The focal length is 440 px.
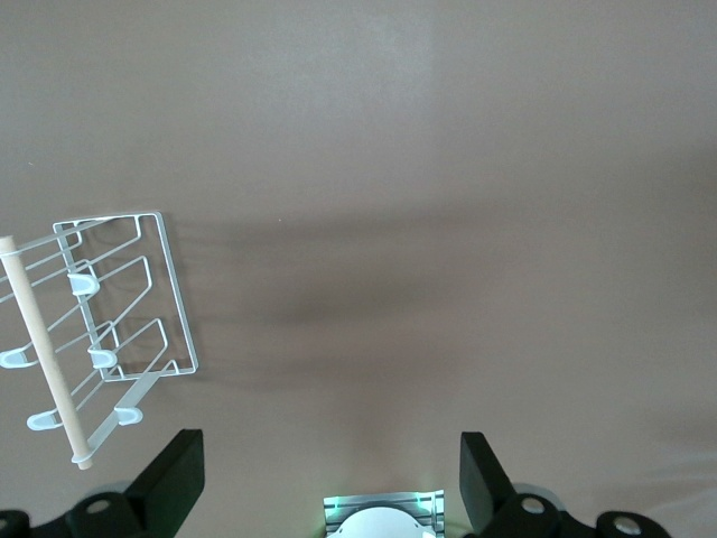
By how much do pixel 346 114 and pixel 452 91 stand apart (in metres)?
0.127

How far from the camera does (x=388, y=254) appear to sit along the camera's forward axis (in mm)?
572

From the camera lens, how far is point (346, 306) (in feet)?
1.951

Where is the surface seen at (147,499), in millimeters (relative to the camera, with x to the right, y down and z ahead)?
(-57, 59, 113)

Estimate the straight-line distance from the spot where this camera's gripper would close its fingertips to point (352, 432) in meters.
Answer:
0.529

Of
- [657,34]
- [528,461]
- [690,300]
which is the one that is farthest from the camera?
[528,461]

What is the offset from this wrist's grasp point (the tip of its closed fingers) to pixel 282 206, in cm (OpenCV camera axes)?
(-9.0, -14.7, 38.4)

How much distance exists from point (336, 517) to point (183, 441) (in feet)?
2.230

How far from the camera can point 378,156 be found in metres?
0.530

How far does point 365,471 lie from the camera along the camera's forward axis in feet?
2.257

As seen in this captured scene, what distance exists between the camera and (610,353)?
0.627 m

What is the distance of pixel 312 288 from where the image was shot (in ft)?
1.920

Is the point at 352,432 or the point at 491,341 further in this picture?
the point at 352,432

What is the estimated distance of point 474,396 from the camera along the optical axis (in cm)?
64.6

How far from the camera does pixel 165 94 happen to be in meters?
0.503

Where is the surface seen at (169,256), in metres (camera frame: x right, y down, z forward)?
(-0.251, -0.023, 0.565)

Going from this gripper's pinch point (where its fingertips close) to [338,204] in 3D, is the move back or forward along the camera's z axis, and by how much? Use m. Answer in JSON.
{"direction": "forward", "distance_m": 0.384}

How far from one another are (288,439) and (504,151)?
51.4 centimetres

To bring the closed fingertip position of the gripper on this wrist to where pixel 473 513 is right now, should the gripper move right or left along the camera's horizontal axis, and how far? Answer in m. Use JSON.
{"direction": "right", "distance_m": 0.044}

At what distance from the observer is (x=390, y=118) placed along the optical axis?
0.516m

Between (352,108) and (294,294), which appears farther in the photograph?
(294,294)

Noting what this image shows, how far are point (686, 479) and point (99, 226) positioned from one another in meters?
0.966

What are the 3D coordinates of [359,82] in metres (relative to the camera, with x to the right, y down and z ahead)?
(-0.004, -0.222, 0.503)

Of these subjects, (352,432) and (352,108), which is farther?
(352,432)

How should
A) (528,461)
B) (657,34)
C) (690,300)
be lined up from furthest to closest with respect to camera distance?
(528,461)
(690,300)
(657,34)

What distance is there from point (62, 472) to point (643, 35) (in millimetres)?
1003

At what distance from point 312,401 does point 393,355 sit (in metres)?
0.142
